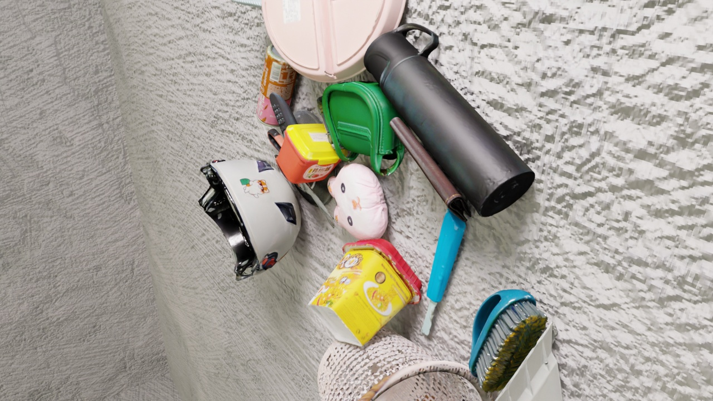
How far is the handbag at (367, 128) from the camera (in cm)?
69.3
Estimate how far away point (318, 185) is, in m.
0.90
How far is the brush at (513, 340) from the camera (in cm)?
58.4
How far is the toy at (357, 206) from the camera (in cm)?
78.7
